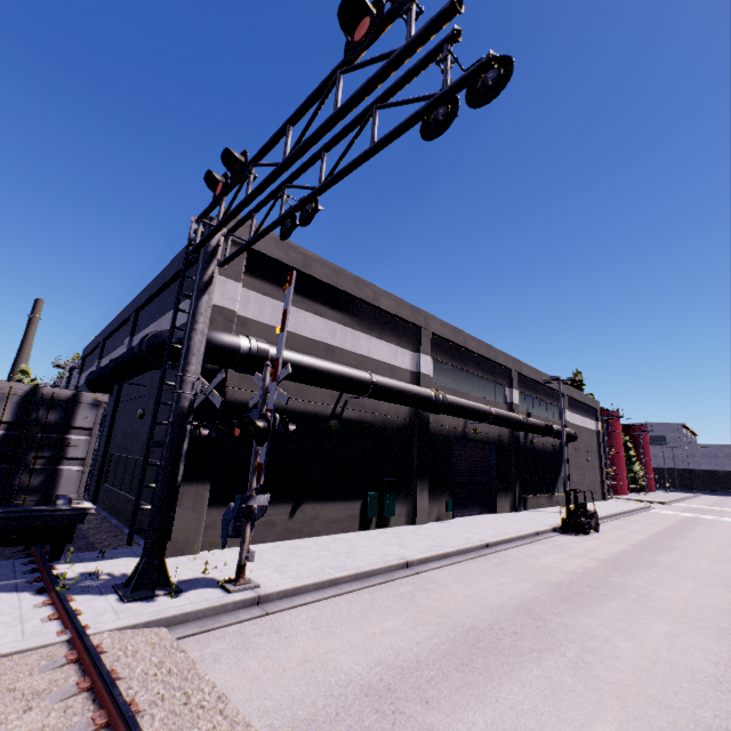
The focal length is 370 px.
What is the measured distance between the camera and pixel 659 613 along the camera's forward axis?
8.93 metres

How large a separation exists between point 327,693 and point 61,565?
304 inches

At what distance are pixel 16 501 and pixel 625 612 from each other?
46.8ft

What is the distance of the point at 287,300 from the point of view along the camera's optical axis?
9.34 meters

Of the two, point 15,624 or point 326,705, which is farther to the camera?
point 15,624

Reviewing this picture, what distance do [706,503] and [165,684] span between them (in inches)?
2713

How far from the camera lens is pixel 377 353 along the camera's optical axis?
17.3 meters

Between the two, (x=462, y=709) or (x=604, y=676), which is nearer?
(x=462, y=709)

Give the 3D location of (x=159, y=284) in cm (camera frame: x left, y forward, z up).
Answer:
(956, 1695, 373)

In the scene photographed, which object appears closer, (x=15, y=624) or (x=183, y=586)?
(x=15, y=624)

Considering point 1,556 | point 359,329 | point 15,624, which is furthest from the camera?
point 359,329

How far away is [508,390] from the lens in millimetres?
26750

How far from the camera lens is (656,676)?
6.13 m

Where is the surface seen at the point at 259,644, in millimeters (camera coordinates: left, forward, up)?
(1833, 6340, -4844)

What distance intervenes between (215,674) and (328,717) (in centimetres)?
191

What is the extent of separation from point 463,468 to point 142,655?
18.7 meters

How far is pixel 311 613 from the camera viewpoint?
25.2ft

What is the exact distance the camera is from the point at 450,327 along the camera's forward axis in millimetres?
21656

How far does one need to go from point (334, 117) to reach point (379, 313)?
41.3 feet

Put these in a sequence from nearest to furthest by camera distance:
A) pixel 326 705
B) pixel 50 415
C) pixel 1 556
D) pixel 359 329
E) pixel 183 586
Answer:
pixel 326 705
pixel 183 586
pixel 50 415
pixel 1 556
pixel 359 329

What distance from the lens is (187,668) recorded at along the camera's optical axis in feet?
17.6

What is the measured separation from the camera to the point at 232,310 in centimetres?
1220

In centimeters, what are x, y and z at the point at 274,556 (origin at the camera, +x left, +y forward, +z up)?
(266, 1072, -561)
